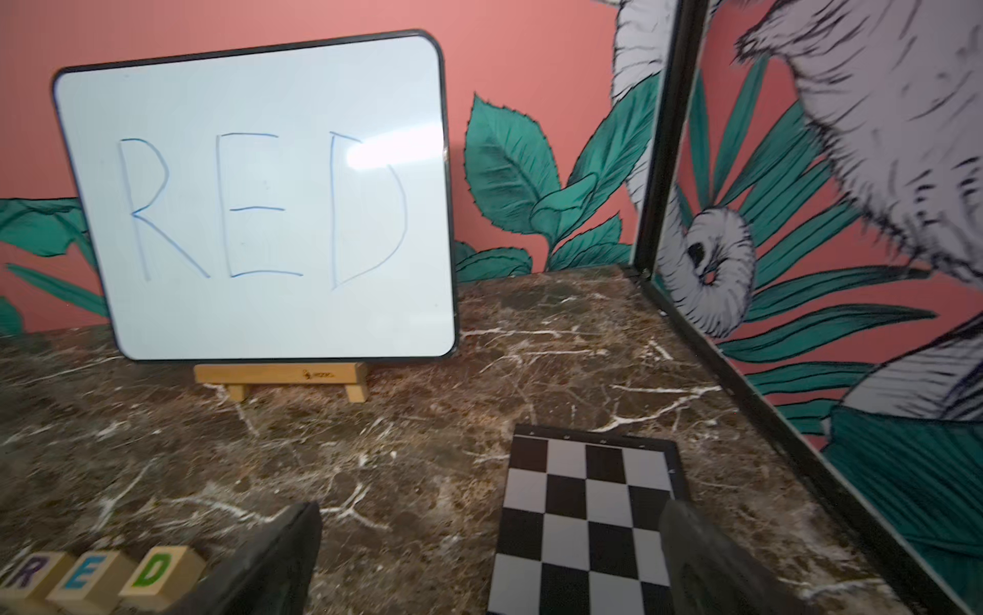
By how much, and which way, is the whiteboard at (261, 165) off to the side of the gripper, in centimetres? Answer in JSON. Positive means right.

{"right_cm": -23.4}

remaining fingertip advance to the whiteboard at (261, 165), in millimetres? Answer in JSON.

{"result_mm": 316}

